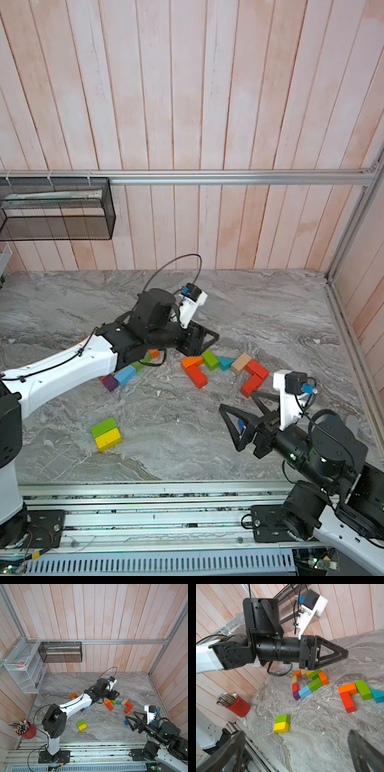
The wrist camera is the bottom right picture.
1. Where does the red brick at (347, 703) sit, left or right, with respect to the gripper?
right
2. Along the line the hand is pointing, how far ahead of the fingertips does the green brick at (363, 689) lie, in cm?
23.5 centimetres
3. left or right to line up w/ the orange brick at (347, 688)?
right
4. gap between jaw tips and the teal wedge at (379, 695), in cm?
33.2 centimetres
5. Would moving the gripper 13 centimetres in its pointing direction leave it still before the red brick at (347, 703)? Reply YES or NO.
YES
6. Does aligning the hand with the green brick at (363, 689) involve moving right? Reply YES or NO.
YES
